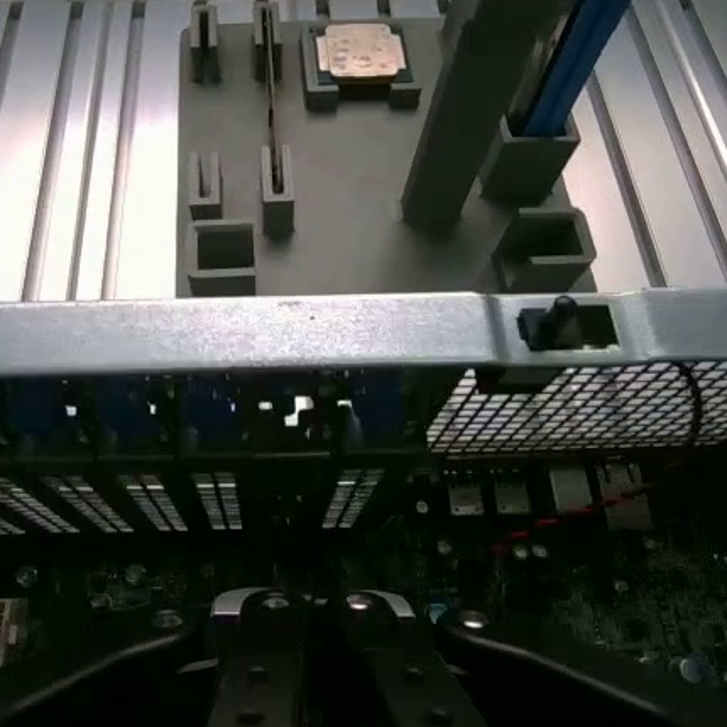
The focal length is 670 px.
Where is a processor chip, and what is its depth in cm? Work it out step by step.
Position in the image: (357, 51)
Endpoints: (318, 53), (403, 50)
Apparent size = sqrt((403 - 318)^2 + (53 - 50)^2) = 85 px
Actual size ≈ 5.0 cm
Depth = focal length * actual size / apparent size = 670 * 5.0 / 85 = 39.4 cm
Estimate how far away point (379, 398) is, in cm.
16.0
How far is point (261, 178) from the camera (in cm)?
36.6
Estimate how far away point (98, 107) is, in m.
0.401
